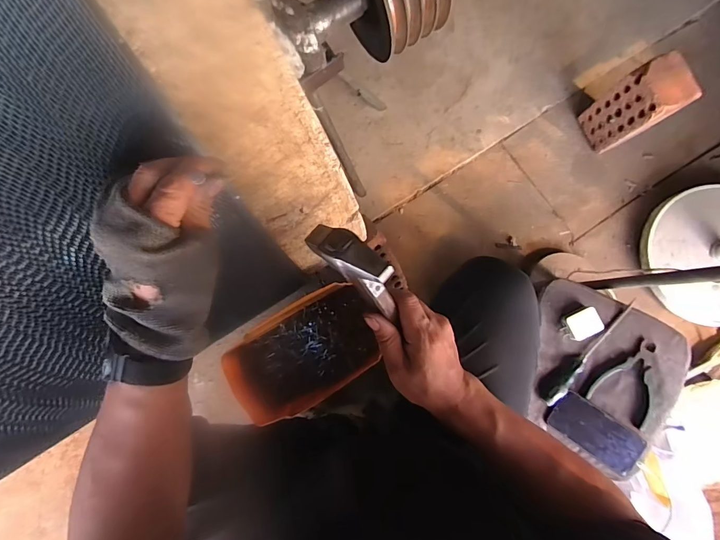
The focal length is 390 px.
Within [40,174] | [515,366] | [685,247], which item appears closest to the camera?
[40,174]

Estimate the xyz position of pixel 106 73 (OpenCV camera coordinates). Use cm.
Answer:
(-19.2, -14.8, 29.4)

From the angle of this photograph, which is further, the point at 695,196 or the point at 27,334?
the point at 695,196

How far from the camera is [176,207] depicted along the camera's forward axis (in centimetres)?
27.3

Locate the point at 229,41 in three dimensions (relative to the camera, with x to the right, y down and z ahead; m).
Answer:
(-0.104, -0.182, 0.311)

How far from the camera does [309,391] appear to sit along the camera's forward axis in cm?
51.8

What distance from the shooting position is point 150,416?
12.20 inches

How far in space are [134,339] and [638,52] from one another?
1.19 m

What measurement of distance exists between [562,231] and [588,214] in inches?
2.73

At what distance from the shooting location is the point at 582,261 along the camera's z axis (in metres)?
0.90

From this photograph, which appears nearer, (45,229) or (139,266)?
(139,266)

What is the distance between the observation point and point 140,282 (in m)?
0.28

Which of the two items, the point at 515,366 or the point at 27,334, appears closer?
the point at 27,334

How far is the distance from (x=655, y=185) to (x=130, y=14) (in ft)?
3.43

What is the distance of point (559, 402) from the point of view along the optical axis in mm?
660

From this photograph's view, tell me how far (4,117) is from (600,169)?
3.437 ft

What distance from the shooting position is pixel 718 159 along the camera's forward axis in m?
0.90

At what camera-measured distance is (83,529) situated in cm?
29.4

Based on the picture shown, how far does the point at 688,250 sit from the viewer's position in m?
0.85

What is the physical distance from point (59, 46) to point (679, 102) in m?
0.94

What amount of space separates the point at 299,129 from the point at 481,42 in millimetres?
823

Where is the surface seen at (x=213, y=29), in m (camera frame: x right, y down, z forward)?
(-0.114, -0.188, 0.305)

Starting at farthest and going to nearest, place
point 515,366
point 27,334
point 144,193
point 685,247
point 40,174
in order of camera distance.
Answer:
point 685,247 → point 515,366 → point 27,334 → point 40,174 → point 144,193
